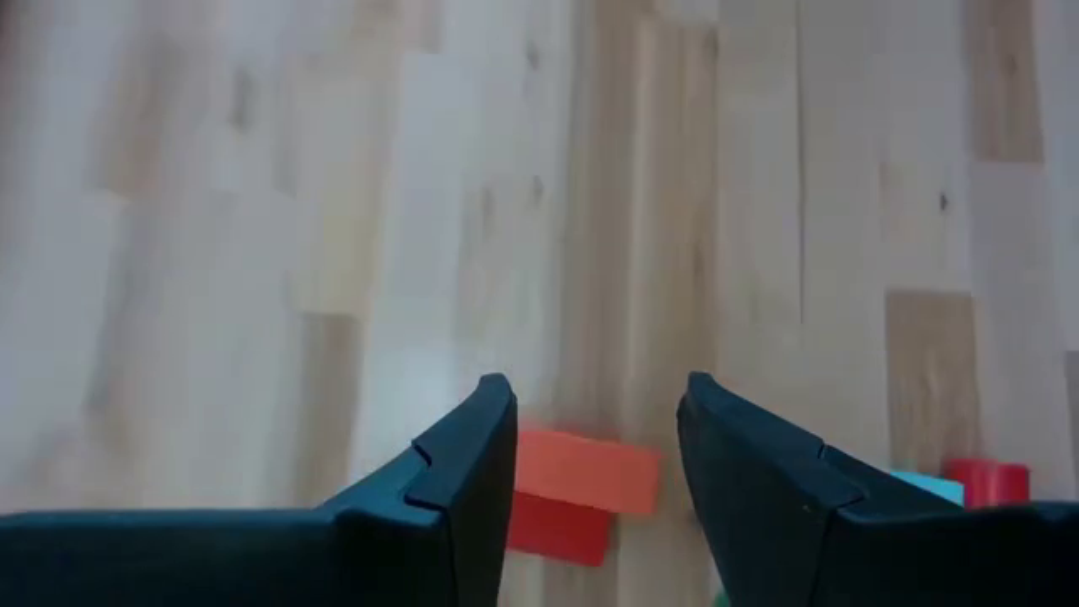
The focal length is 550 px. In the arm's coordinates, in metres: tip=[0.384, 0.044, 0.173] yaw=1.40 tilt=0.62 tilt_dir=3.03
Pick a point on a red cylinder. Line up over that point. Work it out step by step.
Red cylinder: at (995, 481)
Where the gripper would land: (580, 437)
Gap right in the image ≈ 0.182 m
Gap up in the image ≈ -0.019 m
Image right, in the arm's axes = (cos(yaw), sin(yaw)) = (cos(1.40), sin(1.40)) = (0.170, 0.985)
Image up, in the arm's axes = (-sin(yaw), cos(yaw)) = (-0.985, 0.170)
Move = gap right * image right + gap up * image up = 0.182 * (0.170, 0.985) + (-0.019) * (-0.985, 0.170) = (0.050, 0.176) m
Goal = tip + move = (0.384, 0.044) + (0.050, 0.176) = (0.434, 0.220) m
Length of the move = sqrt(0.050^2 + 0.176^2) = 0.183 m
Already lined up (within 0.02 m)? 0.183 >= 0.02, so no
